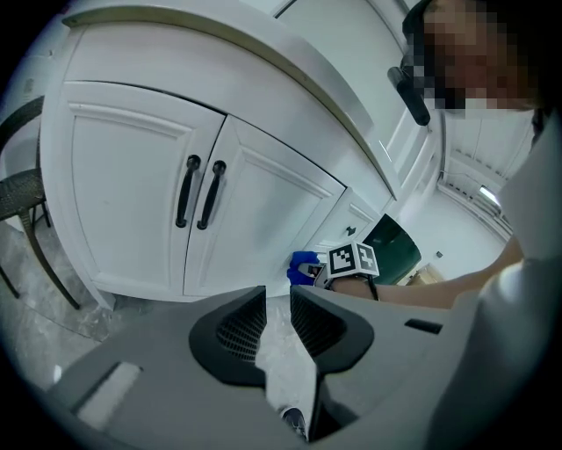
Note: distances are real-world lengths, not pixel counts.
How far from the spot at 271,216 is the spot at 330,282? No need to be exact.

18 cm

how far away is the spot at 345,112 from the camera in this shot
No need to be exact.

17 cm

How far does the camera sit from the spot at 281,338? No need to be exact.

51 cm

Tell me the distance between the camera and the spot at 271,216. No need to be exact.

27 cm

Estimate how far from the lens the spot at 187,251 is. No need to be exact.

24 cm

